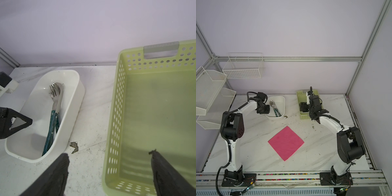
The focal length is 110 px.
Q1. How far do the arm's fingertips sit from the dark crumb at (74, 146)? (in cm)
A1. 23.3 cm.

